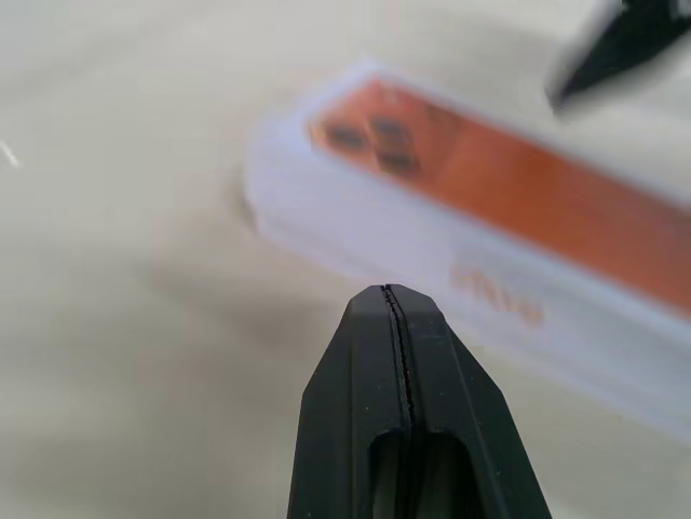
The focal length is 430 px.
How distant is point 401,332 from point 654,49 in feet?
0.553

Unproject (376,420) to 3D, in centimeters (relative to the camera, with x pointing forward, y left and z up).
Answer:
(5.7, -0.4, -2.2)

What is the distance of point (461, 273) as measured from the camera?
125 mm

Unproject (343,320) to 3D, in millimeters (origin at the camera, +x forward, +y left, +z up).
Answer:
(83, 0, -12)

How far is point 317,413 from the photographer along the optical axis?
0.205 feet

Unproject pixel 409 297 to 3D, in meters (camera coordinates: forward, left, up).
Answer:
(0.085, -0.013, -0.007)

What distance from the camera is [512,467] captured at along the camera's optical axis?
0.055 m

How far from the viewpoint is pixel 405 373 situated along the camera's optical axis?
6.5cm

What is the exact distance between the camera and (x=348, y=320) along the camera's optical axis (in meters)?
0.079

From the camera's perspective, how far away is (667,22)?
161 millimetres

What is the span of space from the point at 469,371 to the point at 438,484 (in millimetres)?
17

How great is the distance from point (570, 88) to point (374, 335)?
15.6cm

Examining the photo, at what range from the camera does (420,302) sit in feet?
0.271

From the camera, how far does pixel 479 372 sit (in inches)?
2.68

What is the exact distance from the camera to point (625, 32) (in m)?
0.166

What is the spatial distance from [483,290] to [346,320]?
59mm

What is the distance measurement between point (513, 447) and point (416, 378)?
0.016 m

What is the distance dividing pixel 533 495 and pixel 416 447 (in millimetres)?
15
